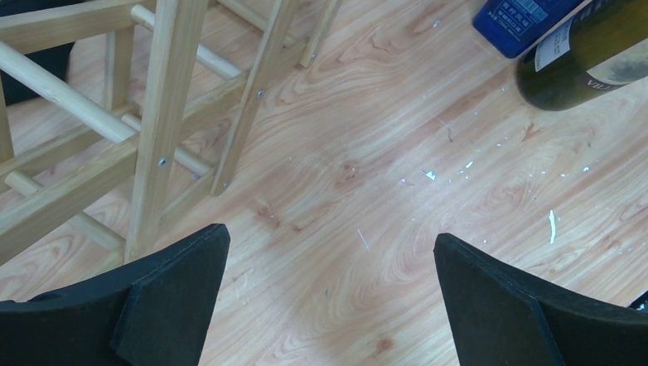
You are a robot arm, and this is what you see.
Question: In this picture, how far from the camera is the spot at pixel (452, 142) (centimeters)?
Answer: 36.2 cm

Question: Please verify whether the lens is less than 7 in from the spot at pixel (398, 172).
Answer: Nope

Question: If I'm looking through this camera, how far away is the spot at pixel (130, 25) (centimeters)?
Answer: 27.4 cm

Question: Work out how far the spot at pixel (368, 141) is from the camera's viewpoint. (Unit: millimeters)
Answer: 360 mm

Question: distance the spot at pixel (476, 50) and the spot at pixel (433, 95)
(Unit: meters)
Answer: 0.068 m

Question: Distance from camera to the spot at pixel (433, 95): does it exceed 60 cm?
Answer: Nope

